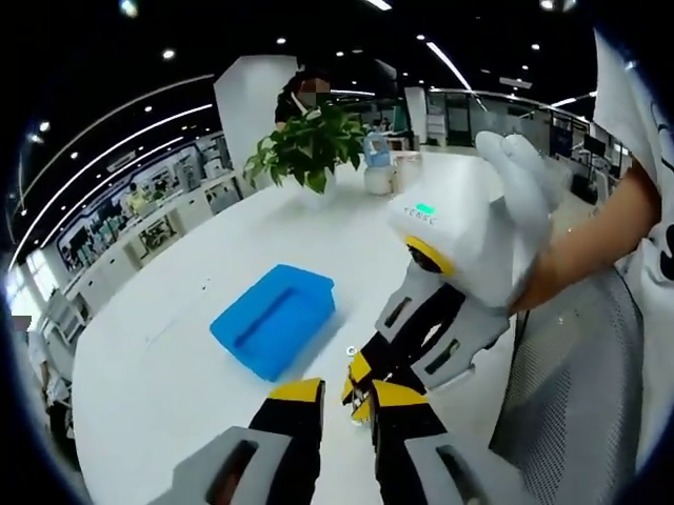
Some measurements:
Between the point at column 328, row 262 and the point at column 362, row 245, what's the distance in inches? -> It comes to 3.4 in.
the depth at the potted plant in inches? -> That's 19.9 in.
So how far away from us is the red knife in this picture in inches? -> I don't see any red knife in this image.
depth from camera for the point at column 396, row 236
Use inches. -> Maybe 19.2 in.
